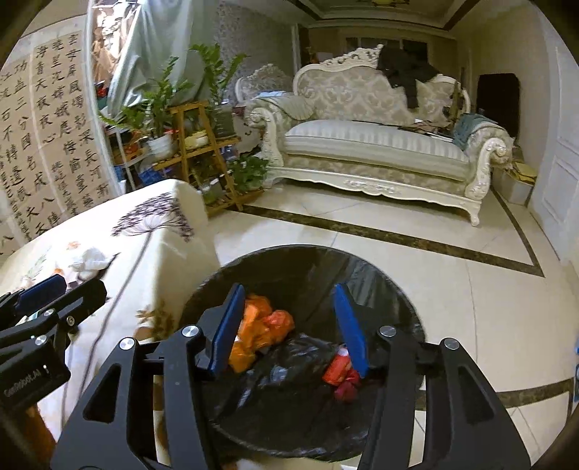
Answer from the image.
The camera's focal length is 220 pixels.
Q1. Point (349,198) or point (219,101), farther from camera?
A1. point (349,198)

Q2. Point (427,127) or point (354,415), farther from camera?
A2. point (427,127)

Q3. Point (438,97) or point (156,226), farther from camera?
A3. point (438,97)

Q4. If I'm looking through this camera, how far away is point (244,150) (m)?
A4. 2.435 m

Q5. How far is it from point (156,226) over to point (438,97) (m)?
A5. 2.069 m

